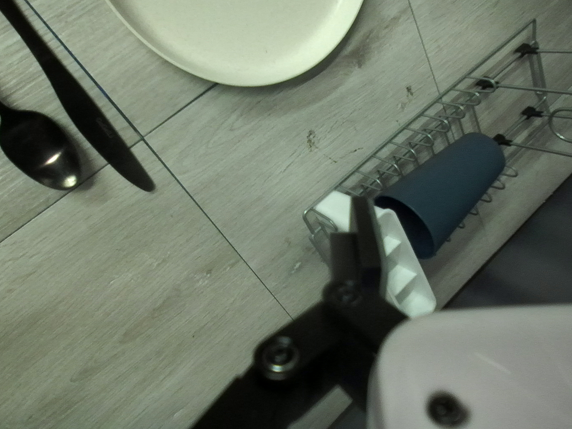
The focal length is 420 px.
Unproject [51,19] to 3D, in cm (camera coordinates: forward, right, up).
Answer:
(31.9, -16.7, 13.9)

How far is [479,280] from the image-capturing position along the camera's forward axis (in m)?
0.681

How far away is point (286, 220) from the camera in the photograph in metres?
0.464

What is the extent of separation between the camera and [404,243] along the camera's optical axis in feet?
1.367

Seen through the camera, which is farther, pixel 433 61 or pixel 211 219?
pixel 433 61

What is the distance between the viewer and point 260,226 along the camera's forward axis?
0.452 metres

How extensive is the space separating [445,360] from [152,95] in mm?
346

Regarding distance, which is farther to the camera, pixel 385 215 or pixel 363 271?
pixel 385 215

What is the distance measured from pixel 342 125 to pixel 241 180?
12.7 cm

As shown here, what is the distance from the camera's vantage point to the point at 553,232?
666 millimetres

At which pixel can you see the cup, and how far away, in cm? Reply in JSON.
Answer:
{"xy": [451, 191], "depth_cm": 44.2}

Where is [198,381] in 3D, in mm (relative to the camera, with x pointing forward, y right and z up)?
(477, -94, -183)

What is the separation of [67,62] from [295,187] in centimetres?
22.9

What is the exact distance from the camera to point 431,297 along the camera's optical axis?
460mm

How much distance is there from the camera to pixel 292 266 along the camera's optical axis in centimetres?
48.7

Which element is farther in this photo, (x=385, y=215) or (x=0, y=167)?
(x=385, y=215)

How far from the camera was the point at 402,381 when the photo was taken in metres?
0.071

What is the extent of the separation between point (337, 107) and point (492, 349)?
0.401m
